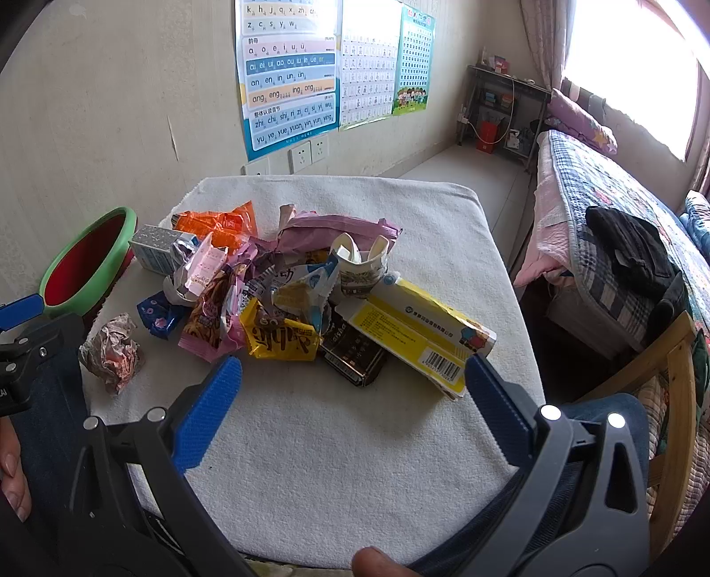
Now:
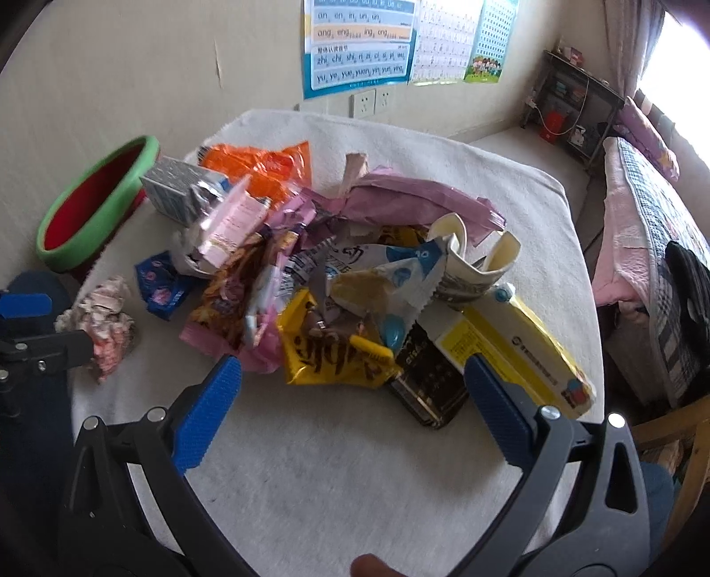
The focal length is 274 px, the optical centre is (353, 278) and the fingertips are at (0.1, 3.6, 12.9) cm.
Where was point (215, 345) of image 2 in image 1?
[203, 347]
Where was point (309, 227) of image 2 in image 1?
[256, 263]
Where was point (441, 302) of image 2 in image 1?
[350, 296]
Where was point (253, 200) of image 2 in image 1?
[216, 249]
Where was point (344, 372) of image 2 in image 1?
[287, 347]
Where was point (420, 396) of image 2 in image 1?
[346, 360]
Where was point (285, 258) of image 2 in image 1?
[241, 282]
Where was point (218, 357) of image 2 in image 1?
[210, 359]
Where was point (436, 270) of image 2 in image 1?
[335, 271]
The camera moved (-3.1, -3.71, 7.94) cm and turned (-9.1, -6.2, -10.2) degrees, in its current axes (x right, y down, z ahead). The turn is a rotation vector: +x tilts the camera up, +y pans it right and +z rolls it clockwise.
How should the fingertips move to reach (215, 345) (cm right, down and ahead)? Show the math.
Same point in image 1: (203, 347)
Lens distortion: significant, but it mostly cancels in the depth
Without the rotation = (203, 347) rotated by (9.1, 6.2, 10.2) degrees = (237, 277)
Parallax in y = 277 - 345 = -68 px
Pixels from centre = 277 - 278 = -1 px
Depth = (focal length * move down - pixels from centre * move ahead) / parallax = (274 * (-3.71) - (-1) * 7.94) / (-68) = (-1016.54 - (-7.94)) / (-68) = -1008.6 / (-68) = 14.8 cm
Right of the camera: about -8.3 cm
Down from the camera: about 4.1 cm
Offset = (right, down, depth) - fingertips = (-8.3, 4.1, 14.8) - (0.1, 3.6, 12.9) = (-8.4, 0.5, 1.9) cm
Between the fingers? no
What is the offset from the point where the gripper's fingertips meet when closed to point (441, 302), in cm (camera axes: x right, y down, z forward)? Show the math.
Same point in image 1: (350, 296)
Lens distortion: small
Without the rotation = (350, 296) rotated by (9.1, 6.2, 10.2) degrees = (380, 254)
Parallax in x = 380 - 441 = -61 px
Pixels from centre = 380 - 353 = 27 px
Depth = (focal length * move right - pixels from centre * move ahead) / parallax = (274 * (-3.1) - 27 * 7.94) / (-61) = (-849.4 - 214.38) / (-61) = -1063.78 / (-61) = 17.4 cm
Right of the camera: about 5.8 cm
Down from the camera: about 1.6 cm
Offset = (right, down, depth) - fingertips = (5.8, 1.6, 17.4) - (0.1, 3.6, 12.9) = (5.7, -2.0, 4.5) cm
Between the fingers? no
